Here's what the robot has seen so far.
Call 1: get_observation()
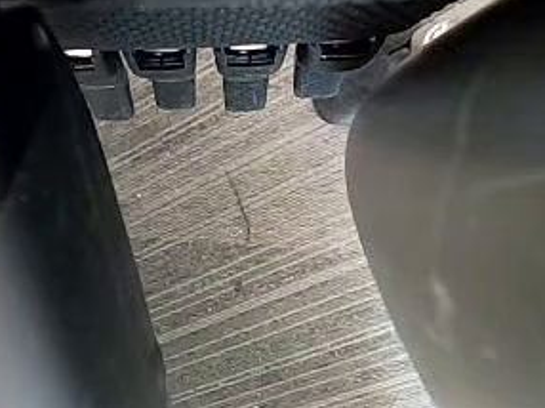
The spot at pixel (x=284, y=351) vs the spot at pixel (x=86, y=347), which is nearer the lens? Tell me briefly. The spot at pixel (x=86, y=347).
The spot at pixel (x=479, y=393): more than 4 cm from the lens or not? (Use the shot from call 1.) Yes.
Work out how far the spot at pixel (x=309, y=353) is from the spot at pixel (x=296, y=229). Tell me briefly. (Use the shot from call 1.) Around 16.9 cm.
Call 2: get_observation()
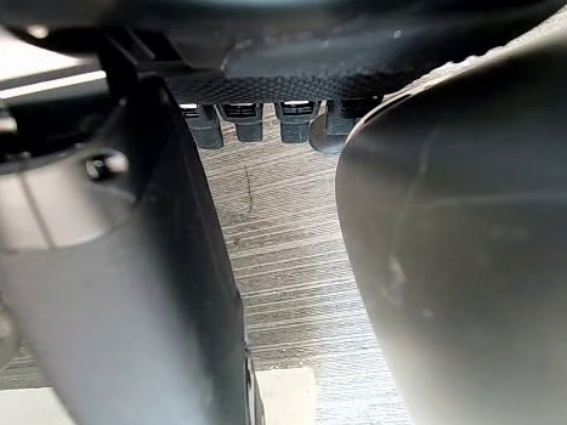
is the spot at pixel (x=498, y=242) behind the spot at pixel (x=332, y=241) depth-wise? No.
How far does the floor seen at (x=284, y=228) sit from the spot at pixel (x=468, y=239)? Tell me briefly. 64.5 cm
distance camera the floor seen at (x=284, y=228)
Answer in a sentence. I'd say 71.3 cm.
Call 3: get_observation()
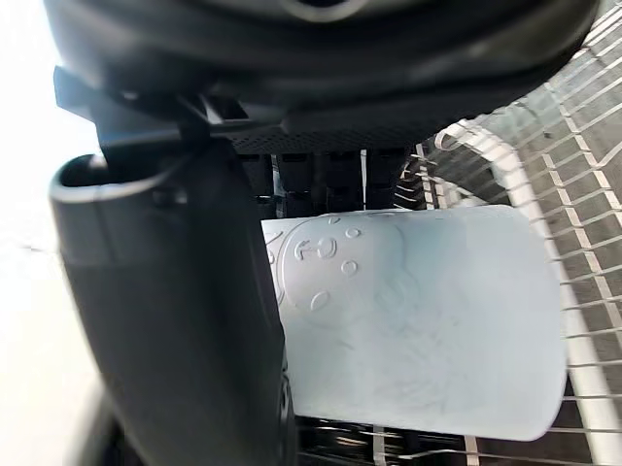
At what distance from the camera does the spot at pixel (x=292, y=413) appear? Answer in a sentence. I'd estimate 7.8 cm.
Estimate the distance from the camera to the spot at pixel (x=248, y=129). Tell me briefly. Around 6.3 cm.
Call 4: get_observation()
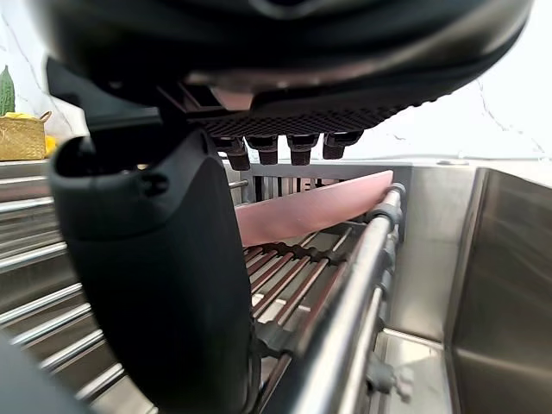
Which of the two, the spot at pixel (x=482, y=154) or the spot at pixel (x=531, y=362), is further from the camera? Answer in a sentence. I think the spot at pixel (x=482, y=154).
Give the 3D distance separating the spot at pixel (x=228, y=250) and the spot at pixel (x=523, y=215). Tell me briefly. About 19.3 cm, straight-line.
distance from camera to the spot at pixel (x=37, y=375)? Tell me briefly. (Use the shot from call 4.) Around 4.5 cm.
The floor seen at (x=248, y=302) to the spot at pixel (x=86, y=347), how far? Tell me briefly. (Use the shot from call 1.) approx 69.0 cm
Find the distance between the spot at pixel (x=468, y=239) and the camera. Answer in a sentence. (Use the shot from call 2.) That's 6.9 cm.
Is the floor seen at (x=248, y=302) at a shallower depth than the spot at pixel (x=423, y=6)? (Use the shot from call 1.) No.
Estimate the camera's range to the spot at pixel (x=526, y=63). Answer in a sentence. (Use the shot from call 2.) Its depth is about 6.5 cm.
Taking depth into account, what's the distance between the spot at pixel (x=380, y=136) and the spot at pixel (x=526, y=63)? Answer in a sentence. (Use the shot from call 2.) It's about 3.1 cm.
